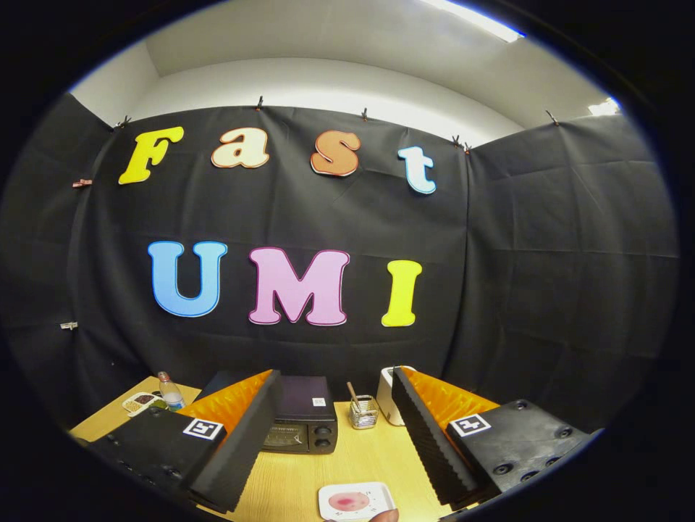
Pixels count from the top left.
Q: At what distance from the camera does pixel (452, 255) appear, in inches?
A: approx. 36.1 inches
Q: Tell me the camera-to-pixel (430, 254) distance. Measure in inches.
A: approx. 35.1 inches
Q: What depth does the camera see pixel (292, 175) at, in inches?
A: approx. 29.7 inches
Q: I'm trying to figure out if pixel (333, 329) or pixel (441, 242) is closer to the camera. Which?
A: pixel (333, 329)
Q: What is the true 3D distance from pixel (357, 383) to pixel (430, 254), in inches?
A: approx. 25.9 inches
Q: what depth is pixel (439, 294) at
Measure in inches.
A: approx. 35.2 inches
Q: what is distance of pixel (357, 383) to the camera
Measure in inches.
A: approx. 31.3 inches
